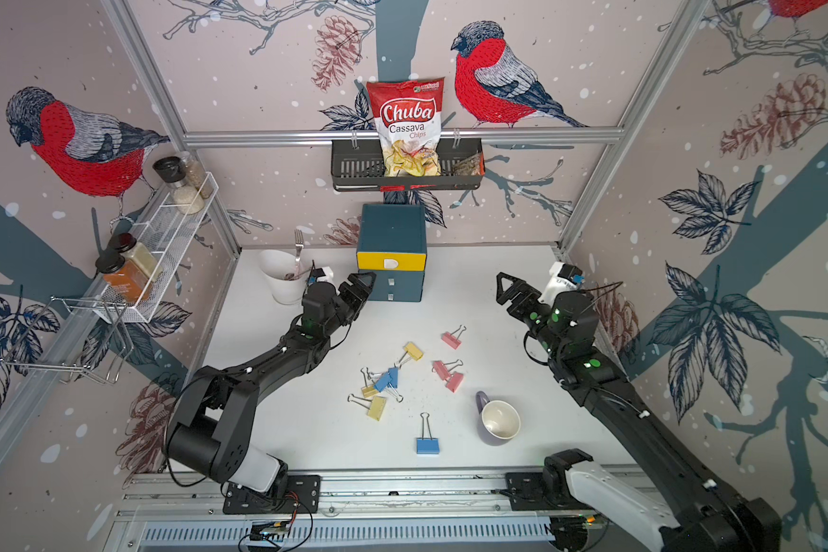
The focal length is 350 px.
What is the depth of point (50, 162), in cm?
60.8
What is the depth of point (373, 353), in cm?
96.4
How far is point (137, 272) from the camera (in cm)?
67.1
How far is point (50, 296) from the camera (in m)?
0.60
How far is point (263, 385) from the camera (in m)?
0.51
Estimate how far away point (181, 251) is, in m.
0.79
